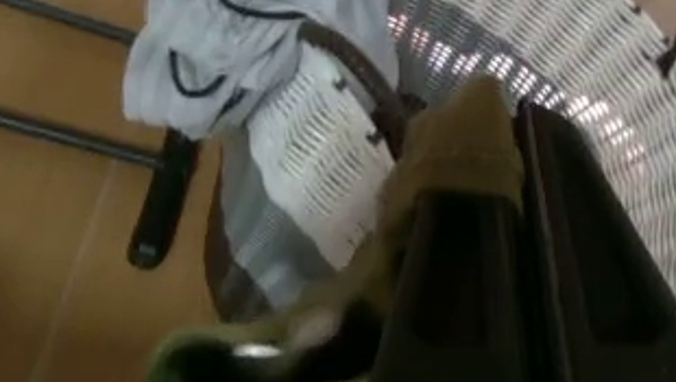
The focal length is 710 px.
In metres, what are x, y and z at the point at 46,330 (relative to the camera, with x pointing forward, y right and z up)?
(0.758, -0.280, -0.136)

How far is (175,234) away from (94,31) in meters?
0.26

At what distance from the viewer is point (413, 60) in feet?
2.56

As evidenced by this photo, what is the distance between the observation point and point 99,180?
822 mm

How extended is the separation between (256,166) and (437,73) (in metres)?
0.31

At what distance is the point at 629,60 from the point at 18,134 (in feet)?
2.06

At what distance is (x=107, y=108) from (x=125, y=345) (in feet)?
0.87

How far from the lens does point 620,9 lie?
1.928 feet

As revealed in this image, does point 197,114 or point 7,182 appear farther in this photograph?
point 7,182

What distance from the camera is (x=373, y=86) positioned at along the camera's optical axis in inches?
16.87

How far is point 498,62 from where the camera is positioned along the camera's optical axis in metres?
0.73

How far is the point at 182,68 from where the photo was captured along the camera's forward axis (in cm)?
49.2

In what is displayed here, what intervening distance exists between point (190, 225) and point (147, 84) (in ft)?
1.16

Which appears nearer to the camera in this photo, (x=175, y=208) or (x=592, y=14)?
(x=592, y=14)

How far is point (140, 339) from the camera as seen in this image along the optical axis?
2.573ft

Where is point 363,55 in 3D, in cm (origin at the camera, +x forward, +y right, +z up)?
(43.1, 1.6, 8.2)

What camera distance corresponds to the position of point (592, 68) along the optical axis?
0.64 metres

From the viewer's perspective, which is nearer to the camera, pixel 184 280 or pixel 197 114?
pixel 197 114

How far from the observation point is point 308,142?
1.587 ft

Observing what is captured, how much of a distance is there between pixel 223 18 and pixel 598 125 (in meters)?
0.39

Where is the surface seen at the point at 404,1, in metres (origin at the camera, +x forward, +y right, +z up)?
(0.740, 0.071, 0.200)
